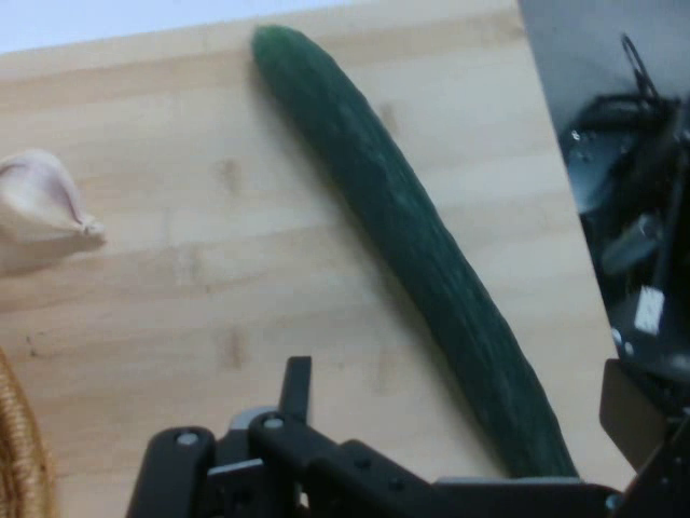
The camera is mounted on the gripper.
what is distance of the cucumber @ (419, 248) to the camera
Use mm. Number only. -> 324
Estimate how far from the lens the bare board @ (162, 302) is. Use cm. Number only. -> 34
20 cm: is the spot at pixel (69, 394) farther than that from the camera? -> yes
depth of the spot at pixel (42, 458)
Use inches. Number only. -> 12
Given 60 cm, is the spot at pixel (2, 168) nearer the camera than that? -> yes
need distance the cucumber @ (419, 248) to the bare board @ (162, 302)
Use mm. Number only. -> 138
